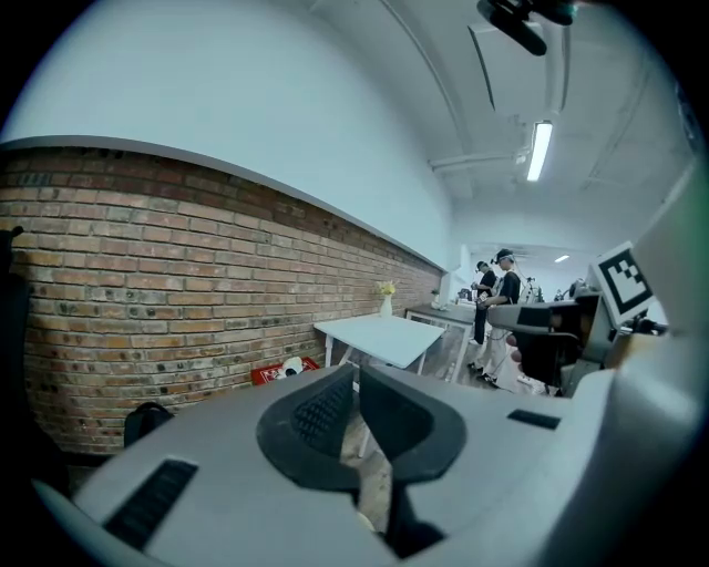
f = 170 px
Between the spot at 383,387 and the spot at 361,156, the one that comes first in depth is the spot at 383,387.
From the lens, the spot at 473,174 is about 256.7 centimeters away.
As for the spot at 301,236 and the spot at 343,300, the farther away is the spot at 343,300.
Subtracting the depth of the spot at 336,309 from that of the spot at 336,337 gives -28.6 centimeters.
